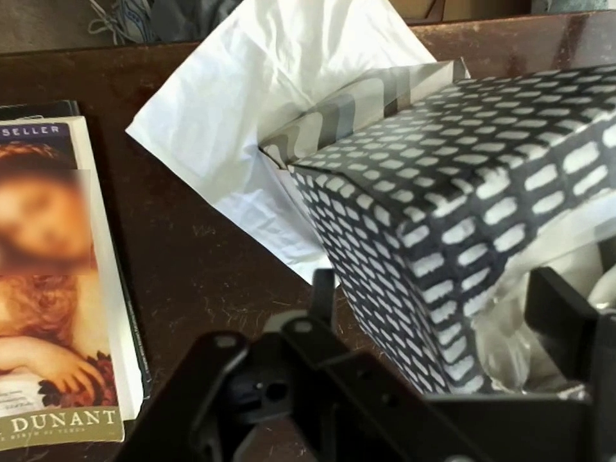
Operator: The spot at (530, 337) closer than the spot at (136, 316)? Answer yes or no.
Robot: yes
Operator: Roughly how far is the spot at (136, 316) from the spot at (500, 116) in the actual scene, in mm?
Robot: 316mm
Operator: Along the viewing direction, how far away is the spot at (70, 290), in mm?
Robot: 303mm
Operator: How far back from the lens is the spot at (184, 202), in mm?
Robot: 370mm
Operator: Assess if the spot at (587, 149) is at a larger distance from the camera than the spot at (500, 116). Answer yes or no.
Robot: no
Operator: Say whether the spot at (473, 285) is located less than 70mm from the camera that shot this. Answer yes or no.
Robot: no
